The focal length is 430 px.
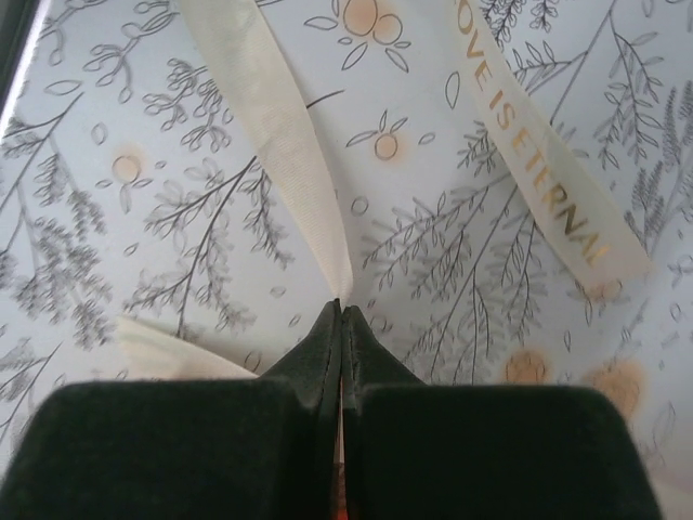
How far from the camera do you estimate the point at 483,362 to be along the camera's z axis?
17.0 centimetres

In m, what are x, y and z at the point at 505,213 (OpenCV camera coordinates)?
(0.057, -0.016, 0.156)

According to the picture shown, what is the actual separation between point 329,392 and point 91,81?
0.131 m

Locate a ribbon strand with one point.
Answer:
(283, 142)

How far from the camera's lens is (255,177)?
0.485 ft

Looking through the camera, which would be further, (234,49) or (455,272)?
(455,272)

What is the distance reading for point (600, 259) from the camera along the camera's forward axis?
16.1cm

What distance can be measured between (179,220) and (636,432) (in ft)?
0.682

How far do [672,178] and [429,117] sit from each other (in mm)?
95

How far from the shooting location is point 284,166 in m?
0.147

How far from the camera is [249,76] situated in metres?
0.140

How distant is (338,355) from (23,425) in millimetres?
149

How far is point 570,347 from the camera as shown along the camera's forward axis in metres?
0.171

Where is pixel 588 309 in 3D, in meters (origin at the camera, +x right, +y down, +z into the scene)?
(0.095, 0.020, 0.167)

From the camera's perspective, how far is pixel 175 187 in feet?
0.483

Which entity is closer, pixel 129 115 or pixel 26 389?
pixel 129 115

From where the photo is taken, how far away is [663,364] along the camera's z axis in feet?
0.576
